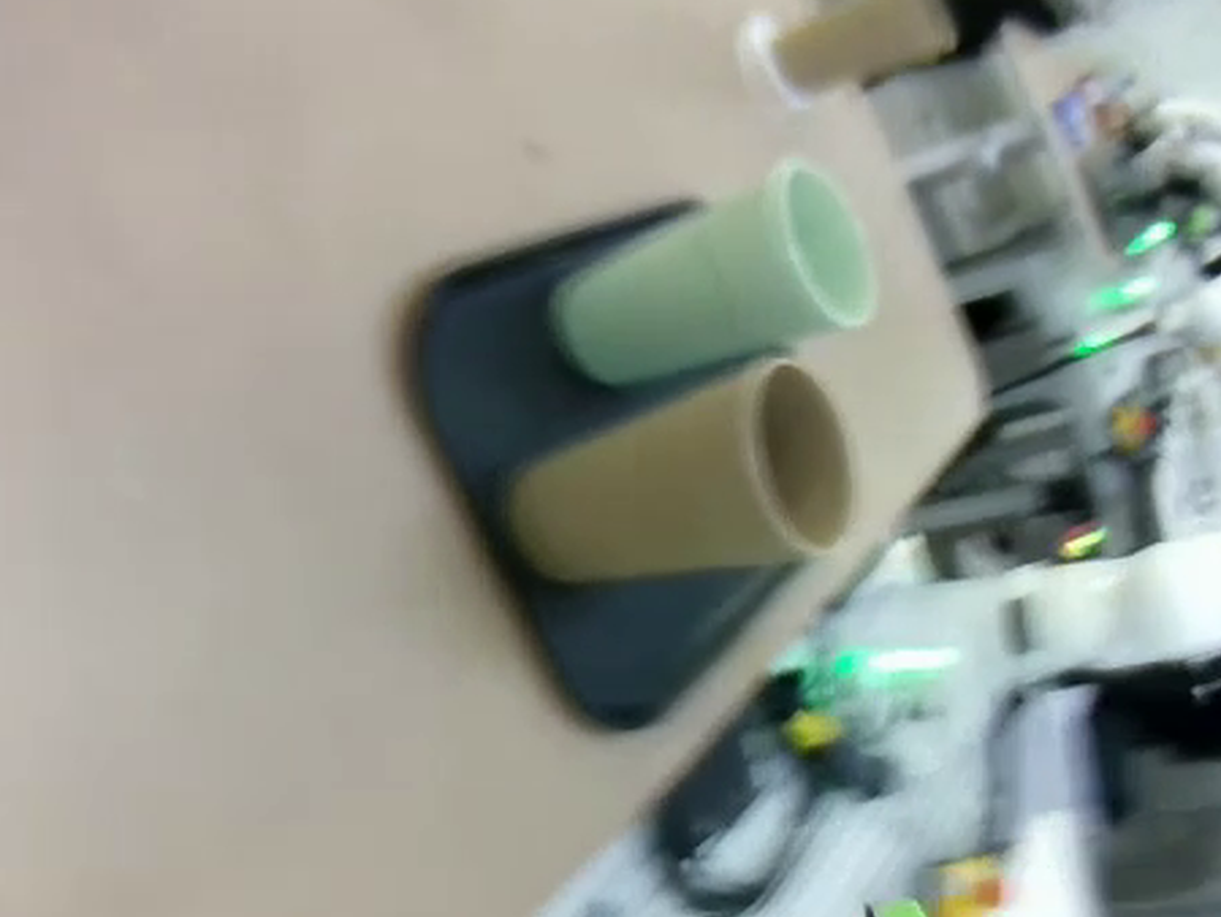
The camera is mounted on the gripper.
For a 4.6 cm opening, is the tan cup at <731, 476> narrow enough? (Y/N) N
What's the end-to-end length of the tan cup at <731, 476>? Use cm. around 16.0 cm
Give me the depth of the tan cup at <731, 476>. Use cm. around 38.6 cm
